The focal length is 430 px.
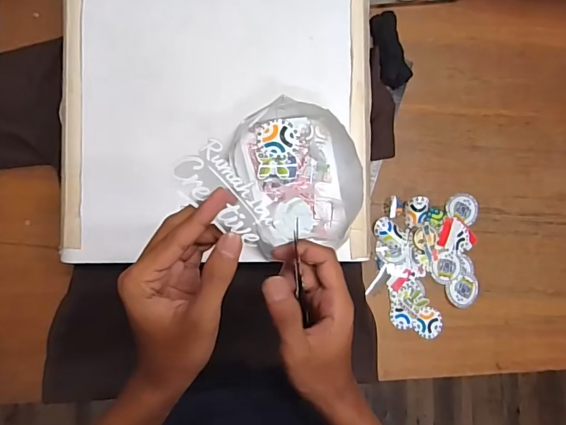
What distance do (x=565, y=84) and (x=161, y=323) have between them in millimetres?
893

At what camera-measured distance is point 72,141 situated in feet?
1.826

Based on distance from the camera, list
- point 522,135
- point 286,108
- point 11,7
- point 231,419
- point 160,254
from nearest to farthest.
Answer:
point 160,254, point 231,419, point 286,108, point 11,7, point 522,135

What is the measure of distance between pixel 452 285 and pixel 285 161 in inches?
15.91

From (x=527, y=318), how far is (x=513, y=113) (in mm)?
386

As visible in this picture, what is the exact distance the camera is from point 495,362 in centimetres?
75.1

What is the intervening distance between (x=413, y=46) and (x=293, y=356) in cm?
68.7

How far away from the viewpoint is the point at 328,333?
1.072ft

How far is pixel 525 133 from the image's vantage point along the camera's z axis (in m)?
0.826

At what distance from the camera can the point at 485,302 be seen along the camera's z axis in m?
0.768

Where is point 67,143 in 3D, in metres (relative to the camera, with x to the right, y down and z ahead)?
(-0.274, -0.085, 0.558)

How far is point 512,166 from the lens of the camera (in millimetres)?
808

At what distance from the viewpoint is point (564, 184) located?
0.823 metres

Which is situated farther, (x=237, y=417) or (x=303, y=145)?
(x=303, y=145)

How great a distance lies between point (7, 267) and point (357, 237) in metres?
0.542

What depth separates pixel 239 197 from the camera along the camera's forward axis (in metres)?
0.310

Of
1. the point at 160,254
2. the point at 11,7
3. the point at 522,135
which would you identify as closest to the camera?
the point at 160,254

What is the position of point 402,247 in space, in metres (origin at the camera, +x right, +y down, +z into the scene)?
(0.210, 0.063, 0.753)

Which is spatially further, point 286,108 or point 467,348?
point 467,348

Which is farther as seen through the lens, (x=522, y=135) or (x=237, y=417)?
(x=522, y=135)

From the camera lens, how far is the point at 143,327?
0.977ft

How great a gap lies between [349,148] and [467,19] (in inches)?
18.89

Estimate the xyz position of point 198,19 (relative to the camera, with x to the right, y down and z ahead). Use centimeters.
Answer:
(-11.3, -25.6, 60.0)
